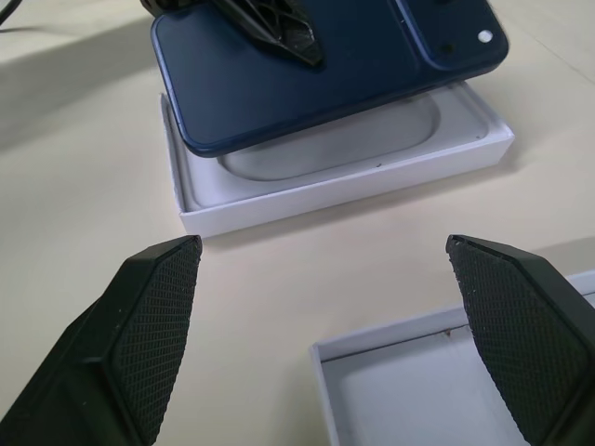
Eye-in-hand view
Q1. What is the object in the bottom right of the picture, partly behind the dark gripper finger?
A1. It is a shallow, open white box or box lid.

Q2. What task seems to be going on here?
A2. A dark blue phone is being put into or taken out of a white box.

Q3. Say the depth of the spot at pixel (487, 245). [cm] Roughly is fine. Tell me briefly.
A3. Looks like 9cm.

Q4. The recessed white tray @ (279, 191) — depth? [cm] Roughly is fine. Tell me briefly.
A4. Maybe 17cm.

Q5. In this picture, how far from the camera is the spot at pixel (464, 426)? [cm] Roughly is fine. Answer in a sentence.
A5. That's 13cm.

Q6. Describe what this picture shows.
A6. A dark blue phone is held by a black gripper over an open white box on a pale tabletop, with another open white box at the lower right and two dark gripper fingers at the sides.

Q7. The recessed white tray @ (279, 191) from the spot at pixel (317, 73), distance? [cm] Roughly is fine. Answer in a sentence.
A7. That's roughly 6cm.

